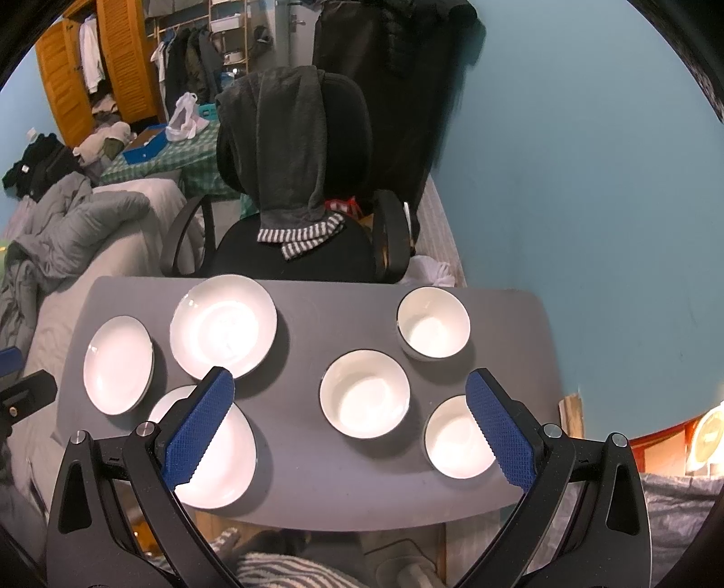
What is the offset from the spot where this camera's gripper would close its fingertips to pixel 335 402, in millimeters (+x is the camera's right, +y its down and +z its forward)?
(-20, 106, 221)

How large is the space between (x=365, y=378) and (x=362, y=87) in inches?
35.01

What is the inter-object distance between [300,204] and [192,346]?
1.791 ft

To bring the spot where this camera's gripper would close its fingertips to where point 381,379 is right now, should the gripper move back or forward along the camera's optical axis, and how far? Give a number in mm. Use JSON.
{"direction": "forward", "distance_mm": 240}

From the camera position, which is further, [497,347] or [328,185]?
[328,185]

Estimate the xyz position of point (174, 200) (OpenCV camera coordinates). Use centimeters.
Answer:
(-78.6, -41.9, 102.5)

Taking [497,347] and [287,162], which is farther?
[287,162]

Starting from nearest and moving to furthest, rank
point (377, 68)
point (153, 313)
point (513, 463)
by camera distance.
point (513, 463), point (153, 313), point (377, 68)

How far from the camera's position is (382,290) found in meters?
0.453

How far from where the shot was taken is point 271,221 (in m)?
0.786

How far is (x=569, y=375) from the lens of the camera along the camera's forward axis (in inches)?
14.36

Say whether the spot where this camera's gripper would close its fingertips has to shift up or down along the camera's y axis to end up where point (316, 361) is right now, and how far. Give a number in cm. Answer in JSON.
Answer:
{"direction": "down", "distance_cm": 6.0}

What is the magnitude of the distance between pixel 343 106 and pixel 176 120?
4.537 ft

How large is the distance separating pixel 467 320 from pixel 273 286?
0.303 m

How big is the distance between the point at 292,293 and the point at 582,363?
0.503 m

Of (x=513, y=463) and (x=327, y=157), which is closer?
(x=513, y=463)

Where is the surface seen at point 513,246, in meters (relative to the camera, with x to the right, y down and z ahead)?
(0.374, -0.108, 0.557)

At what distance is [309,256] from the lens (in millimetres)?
754

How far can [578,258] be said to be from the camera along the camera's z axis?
0.356m

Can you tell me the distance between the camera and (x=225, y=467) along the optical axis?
287 millimetres

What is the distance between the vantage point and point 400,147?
964 millimetres

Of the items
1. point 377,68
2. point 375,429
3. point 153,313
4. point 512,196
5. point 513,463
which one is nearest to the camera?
point 513,463

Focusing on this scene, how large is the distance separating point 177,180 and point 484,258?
1499 millimetres

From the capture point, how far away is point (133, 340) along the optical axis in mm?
354

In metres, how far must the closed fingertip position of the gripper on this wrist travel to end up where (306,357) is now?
0.275

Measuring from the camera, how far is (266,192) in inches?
29.49

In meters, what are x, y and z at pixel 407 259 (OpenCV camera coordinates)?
(0.119, -0.070, 0.569)
